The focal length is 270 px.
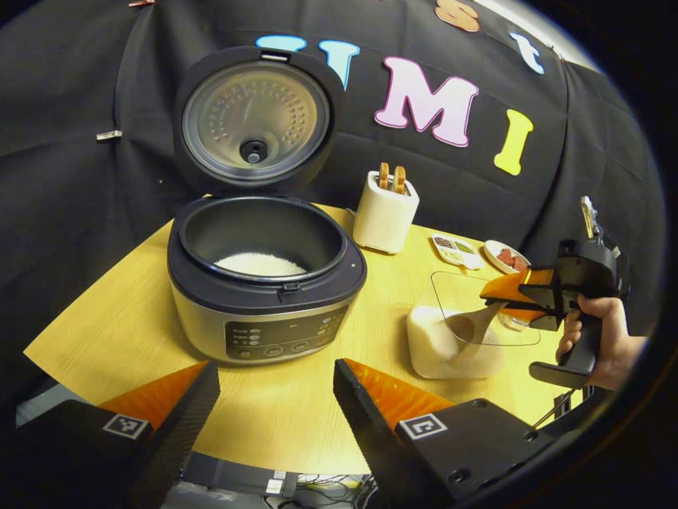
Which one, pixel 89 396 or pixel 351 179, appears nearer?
pixel 89 396

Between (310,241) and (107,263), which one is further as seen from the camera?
(107,263)

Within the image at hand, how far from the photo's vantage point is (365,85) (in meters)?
0.654

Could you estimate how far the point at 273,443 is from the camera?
21.1 cm

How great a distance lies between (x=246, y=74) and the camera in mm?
231

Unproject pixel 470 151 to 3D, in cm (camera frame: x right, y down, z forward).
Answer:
(48.8, -39.2, 76.9)

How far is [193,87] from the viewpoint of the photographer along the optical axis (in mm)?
213

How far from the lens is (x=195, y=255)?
22.6cm

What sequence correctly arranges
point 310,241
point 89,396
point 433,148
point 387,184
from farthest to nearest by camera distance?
point 433,148 > point 387,184 > point 310,241 > point 89,396

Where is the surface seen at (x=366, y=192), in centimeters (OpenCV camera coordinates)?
(6.8, -16.2, 59.6)

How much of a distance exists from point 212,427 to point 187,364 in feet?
0.349

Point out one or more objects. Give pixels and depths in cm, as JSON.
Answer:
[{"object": "spoon", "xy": [473, 329], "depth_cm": 34.9}, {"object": "rice cooker", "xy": [265, 288], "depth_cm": 22.8}]

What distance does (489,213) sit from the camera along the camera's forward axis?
891 millimetres

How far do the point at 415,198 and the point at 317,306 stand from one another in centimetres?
43.7

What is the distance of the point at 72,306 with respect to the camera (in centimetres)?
25.2

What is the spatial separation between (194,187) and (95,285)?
0.945 ft

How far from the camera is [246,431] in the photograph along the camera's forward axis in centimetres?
21.6

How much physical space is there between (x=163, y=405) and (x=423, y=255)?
670 millimetres
